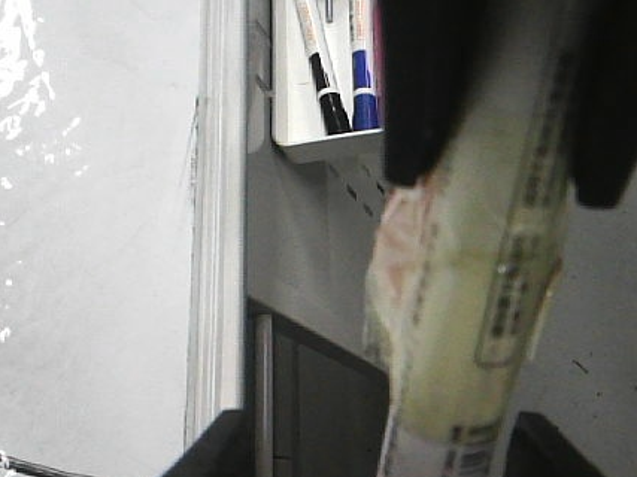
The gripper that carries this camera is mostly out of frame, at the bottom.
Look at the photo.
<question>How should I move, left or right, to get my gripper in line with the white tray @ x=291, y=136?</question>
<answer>left</answer>
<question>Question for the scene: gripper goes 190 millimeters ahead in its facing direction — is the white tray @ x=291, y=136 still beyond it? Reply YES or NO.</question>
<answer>YES</answer>
